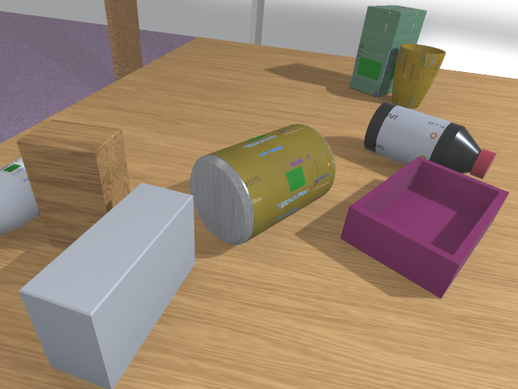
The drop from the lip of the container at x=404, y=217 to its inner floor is 28 mm.
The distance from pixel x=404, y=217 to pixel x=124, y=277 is 256 mm.
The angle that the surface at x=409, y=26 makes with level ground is 90 degrees.
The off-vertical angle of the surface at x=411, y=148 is 2 degrees.
